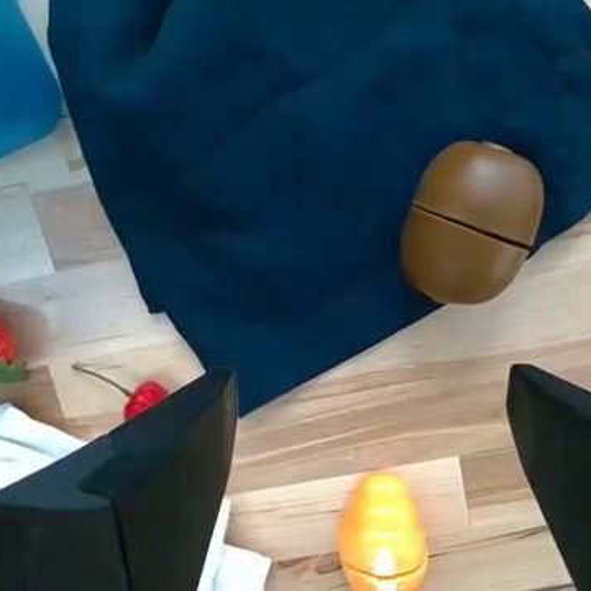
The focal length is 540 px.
- If the robot shifts sideways to the camera's right, does it go toward or away from the teal-blue rectangular plastic container located at (13, 91)?
- away from
- If the two vertical halves of the frame changed places, would the part of the teal-blue rectangular plastic container located at (13, 91) be found to the right of the centre line?
- yes
